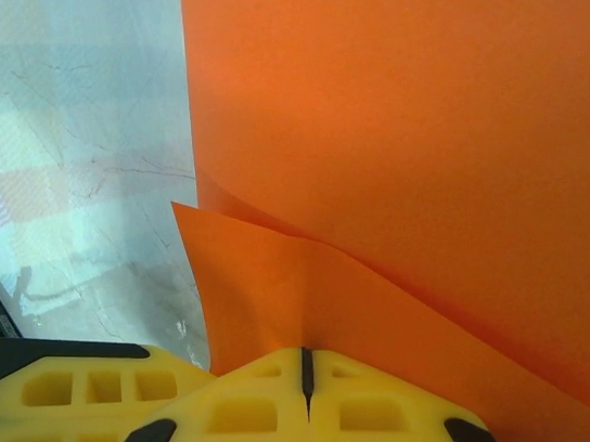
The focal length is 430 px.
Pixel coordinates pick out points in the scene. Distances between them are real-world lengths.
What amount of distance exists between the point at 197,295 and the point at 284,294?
0.144ft

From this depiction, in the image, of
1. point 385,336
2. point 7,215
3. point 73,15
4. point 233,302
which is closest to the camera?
point 385,336

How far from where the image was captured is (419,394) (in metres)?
0.070

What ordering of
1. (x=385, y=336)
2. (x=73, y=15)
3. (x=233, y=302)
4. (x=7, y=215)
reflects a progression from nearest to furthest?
(x=385, y=336) → (x=233, y=302) → (x=73, y=15) → (x=7, y=215)

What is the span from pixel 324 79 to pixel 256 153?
0.024 m

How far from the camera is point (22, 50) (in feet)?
0.572

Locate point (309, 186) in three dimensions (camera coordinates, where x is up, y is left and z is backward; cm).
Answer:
(0.6, -0.3, -8.1)

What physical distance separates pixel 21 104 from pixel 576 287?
22.5 cm

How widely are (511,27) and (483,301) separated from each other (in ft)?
0.123

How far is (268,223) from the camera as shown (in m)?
0.092

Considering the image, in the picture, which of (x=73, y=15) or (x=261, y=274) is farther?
(x=73, y=15)

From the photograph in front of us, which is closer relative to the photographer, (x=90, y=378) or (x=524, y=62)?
(x=524, y=62)

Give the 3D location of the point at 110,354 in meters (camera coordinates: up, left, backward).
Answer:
(-0.036, 0.050, -0.116)

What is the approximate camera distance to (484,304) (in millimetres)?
62

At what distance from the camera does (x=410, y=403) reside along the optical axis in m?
0.068

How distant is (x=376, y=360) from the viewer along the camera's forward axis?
0.256 feet

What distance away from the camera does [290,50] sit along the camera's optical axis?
0.075 metres

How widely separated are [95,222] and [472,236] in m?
0.149

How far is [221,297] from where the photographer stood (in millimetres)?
108

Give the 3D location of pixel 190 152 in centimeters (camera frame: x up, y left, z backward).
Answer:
(1.7, 2.6, -10.7)

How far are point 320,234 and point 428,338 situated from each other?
2.7 cm

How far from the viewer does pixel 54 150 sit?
0.181 meters

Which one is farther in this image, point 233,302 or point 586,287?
point 233,302
